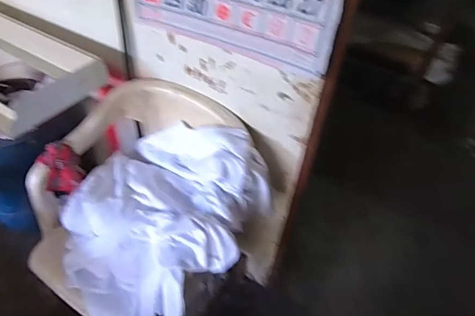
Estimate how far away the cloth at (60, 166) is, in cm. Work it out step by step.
Opposite edges: (51, 143), (71, 193)
Real span ≈ 16.0 cm
Span in the image = √((71 − 51)² + (193 − 143)²) = 54 px
Focal length ≈ 370 px
Distance from the camera = focal length × real span ÷ span in the image = 370 × 16.0 ÷ 54 = 109.6 cm
